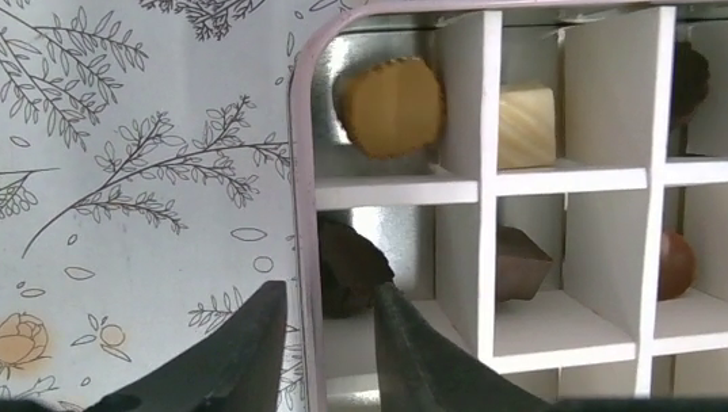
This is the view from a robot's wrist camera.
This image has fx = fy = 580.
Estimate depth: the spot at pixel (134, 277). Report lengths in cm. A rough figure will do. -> 19cm
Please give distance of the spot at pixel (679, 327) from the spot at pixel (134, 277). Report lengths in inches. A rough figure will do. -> 7in
